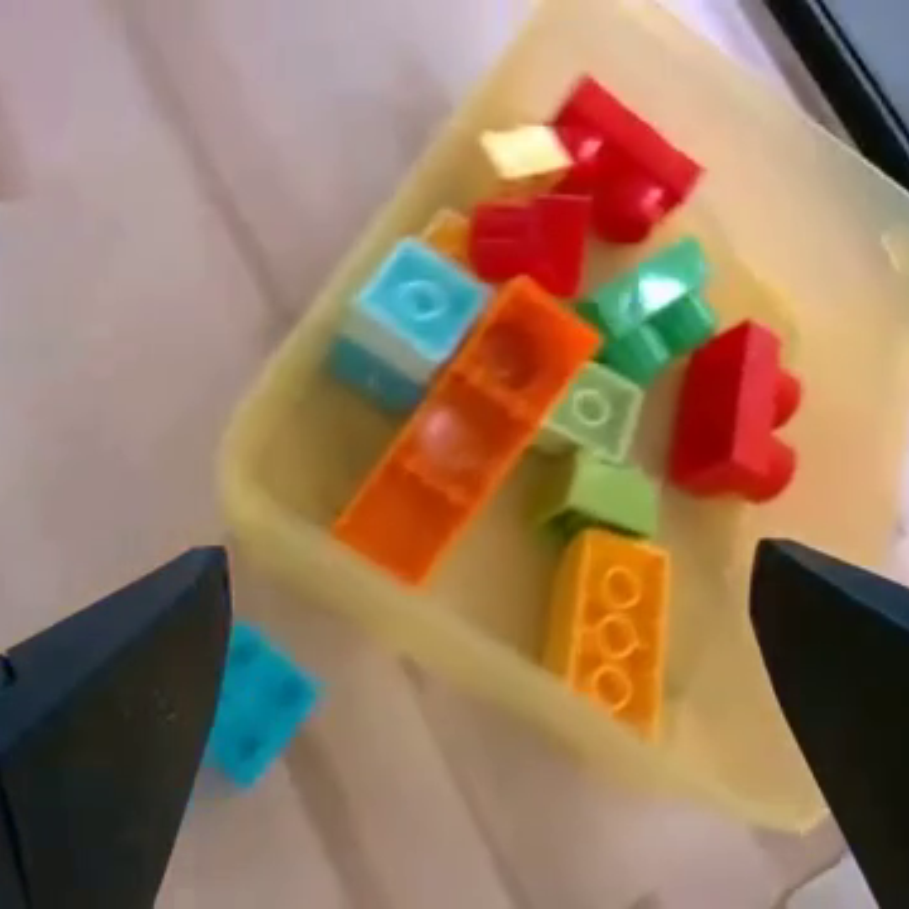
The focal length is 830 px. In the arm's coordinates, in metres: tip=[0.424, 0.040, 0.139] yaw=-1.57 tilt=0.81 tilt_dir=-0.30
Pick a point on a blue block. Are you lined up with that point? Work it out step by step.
Blue block: pixel (253, 700)
Where the gripper would land, going straight down: (318, 705)
Gap right in the picture: about -0.020 m
Gap up in the picture: about -0.002 m
Picture right, in the arm's axes = (cos(yaw), sin(yaw)) = (cos(-1.57), sin(-1.57)) = (0.001, -1.000)
Picture up, in the arm's axes = (-sin(yaw), cos(yaw)) = (1.000, 0.001)
Move = gap right * picture right + gap up * picture up = -0.020 * (0.001, -1.000) + (-0.002) * (1.000, 0.001) = (-0.002, 0.020) m
Goal = tip + move = (0.424, 0.040) + (-0.002, 0.020) = (0.422, 0.060) m
Length of the move = sqrt((-0.002)^2 + 0.020^2) = 0.02010 m
Lined up (within 0.02 m)? 0.02010 >= 0.02, so no
